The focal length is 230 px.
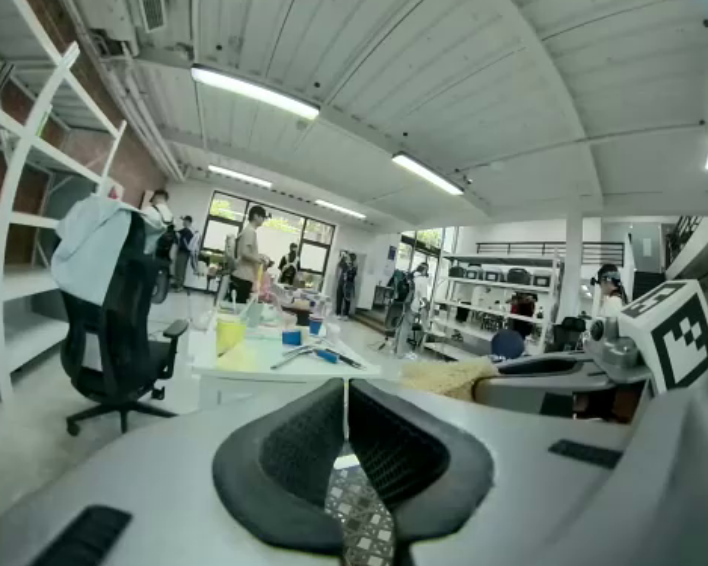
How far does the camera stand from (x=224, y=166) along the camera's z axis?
11.882 feet

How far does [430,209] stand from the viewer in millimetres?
4583

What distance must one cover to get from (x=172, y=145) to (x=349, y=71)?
12.030 ft

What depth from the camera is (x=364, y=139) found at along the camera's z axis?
2.365 m

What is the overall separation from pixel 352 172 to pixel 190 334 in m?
3.475

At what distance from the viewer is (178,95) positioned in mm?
1903

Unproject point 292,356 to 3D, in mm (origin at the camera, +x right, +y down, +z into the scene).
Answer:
(-210, 256, 751)

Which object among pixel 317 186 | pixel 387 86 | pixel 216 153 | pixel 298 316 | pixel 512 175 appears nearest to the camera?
pixel 298 316

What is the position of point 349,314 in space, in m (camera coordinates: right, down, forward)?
(-0.100, 0.721, 5.128)

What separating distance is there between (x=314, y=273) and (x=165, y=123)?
413.1 centimetres

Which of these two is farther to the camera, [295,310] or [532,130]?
[532,130]

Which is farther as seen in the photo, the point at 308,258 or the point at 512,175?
the point at 308,258

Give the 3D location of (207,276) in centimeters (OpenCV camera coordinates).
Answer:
(-332.9, -10.4, 462.5)

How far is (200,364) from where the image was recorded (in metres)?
0.530

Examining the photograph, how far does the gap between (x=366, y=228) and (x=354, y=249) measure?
1.903 ft

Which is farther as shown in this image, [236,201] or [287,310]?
[236,201]

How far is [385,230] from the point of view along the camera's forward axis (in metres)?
5.255

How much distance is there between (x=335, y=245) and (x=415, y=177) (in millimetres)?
2275

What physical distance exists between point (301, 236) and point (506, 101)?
436.5cm

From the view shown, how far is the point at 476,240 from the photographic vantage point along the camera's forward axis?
19.924 feet

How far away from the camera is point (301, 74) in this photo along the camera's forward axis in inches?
66.23

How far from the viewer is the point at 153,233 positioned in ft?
2.323

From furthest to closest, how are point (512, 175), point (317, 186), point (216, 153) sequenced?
point (317, 186) > point (216, 153) > point (512, 175)
